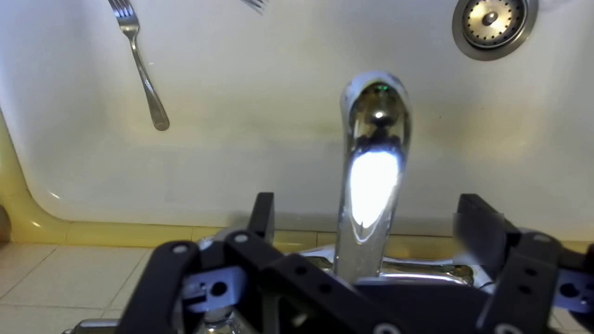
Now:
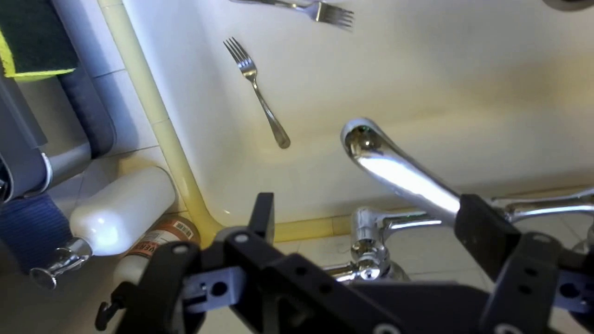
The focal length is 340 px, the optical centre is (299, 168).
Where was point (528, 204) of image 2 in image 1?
[391, 265]
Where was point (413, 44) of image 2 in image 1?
[325, 50]
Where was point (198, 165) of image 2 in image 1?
[23, 130]
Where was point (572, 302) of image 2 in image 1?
on the gripper
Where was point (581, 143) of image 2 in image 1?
[456, 192]
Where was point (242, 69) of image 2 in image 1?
[120, 20]
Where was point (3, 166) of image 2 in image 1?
out of view
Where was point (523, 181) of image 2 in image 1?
[398, 221]
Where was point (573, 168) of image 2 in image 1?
[444, 217]
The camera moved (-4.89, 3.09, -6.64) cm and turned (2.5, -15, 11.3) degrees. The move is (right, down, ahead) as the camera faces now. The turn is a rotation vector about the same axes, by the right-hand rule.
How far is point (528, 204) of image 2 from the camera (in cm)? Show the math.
In image 1: (391, 265)
Lens distortion: small
Without the rotation = (391, 265) rotated by (-2.5, 15, -11.3) degrees = (520, 262)
Shift in y = 262 - 204 = 58 px
Pixels from centre = 262 - 168 = 94 px
Depth = (focal length * move down - pixels from centre * move ahead) / shift = (340 * 3.09 - 94 * (-6.64)) / 58 = (1050.6 - (-624.16)) / 58 = 1674.76 / 58 = 28.9 cm
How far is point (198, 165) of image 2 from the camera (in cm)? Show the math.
In image 1: (23, 130)
Lens distortion: small
Without the rotation = (23, 130) rotated by (-2.5, 15, -11.3) degrees = (147, 188)
Shift in x = 147 - 198 = -51 px
Pixels from centre = 147 - 299 = -152 px
Depth = (focal length * move right - pixels from centre * move ahead) / shift = (340 * (-4.89) - (-152) * (-6.64)) / (-51) = (-1662.6 - 1009.28) / (-51) = -2671.88 / (-51) = 52.4 cm
